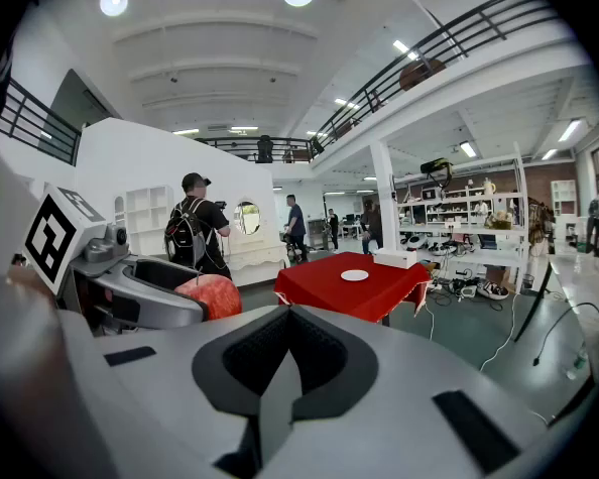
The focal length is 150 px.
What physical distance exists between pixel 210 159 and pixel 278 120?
17.644ft

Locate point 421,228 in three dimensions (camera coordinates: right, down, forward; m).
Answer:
(1.963, -0.164, 2.101)

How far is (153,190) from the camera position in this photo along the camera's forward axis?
1.773 meters

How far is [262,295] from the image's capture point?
2289 mm

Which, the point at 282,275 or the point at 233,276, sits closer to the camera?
the point at 282,275

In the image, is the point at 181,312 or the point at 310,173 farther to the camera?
the point at 310,173

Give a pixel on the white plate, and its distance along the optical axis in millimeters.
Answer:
(354,275), 843 millimeters

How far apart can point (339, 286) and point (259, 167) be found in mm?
2528

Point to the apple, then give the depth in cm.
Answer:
(210, 294), 13.4 cm

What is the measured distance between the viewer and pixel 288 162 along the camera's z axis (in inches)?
179.54

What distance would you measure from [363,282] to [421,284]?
464 mm

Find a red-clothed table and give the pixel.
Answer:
(341, 290)

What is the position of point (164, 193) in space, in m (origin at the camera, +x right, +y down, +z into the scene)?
(-2.131, -0.723, 1.860)

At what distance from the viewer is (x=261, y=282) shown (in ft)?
8.666

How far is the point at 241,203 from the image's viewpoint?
94.03 inches

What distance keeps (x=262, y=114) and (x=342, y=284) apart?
7.377m

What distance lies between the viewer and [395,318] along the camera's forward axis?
1.436m

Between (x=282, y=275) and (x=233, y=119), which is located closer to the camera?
(x=282, y=275)

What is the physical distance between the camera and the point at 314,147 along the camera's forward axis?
4614 millimetres

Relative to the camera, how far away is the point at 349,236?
678.4 cm
